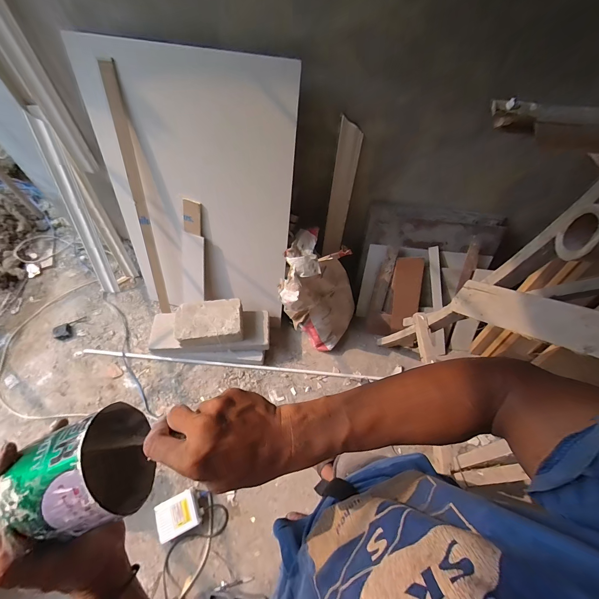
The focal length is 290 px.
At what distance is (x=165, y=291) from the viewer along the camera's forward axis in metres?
1.591

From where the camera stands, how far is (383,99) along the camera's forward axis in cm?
103.0

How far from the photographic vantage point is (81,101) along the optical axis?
46.45 inches

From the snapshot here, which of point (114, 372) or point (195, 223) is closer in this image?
point (195, 223)

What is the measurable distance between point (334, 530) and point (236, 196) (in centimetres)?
123.6

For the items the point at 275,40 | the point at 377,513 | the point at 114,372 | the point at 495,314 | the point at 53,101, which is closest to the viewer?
the point at 377,513

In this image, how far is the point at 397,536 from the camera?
0.284m

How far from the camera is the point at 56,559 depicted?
0.822ft

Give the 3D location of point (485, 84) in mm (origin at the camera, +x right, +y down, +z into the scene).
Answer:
(568, -655, 875)

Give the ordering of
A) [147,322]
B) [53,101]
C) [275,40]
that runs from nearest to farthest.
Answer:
[275,40] → [53,101] → [147,322]

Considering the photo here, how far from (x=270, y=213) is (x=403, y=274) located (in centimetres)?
78.6

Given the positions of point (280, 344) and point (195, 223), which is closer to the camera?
point (195, 223)

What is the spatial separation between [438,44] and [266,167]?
0.693 metres

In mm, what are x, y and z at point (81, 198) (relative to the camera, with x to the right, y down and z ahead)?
(-1143, -531, 1508)

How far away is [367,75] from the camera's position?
97.7 cm

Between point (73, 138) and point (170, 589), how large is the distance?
6.277 feet

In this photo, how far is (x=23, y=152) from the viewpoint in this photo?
4.732 ft

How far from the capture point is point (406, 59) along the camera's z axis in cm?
91.9

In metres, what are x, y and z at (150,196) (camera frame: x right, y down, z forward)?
(-0.683, -0.474, 1.317)

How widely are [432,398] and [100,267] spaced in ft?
6.539

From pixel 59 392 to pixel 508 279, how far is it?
2030 mm

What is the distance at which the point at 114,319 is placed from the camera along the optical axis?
172.7cm

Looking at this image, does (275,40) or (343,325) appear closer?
(275,40)
